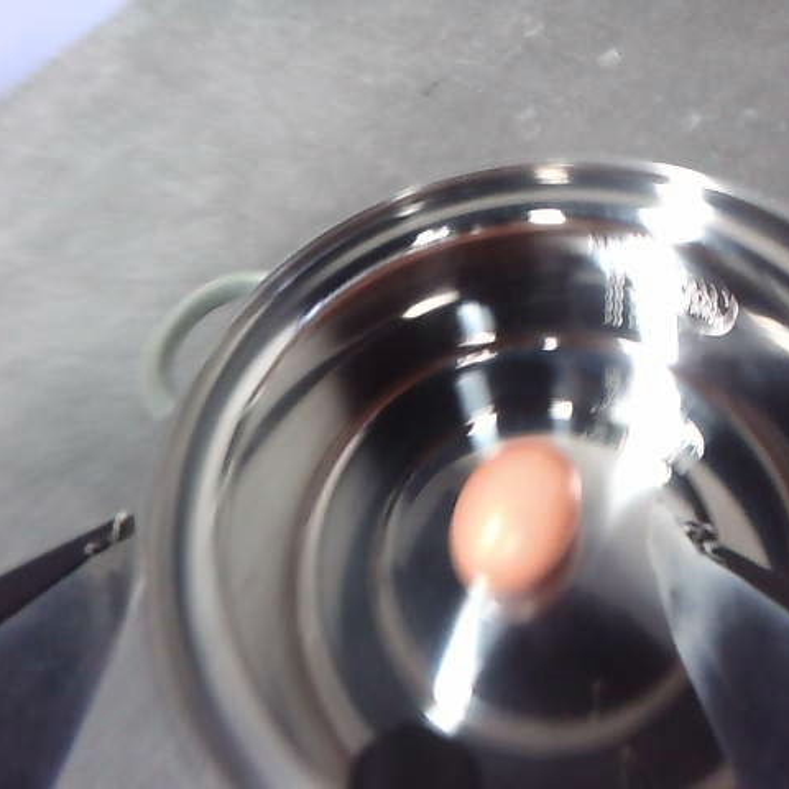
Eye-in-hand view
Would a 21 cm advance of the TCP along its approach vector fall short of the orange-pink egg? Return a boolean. false
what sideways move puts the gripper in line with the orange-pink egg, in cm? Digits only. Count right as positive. +4.0
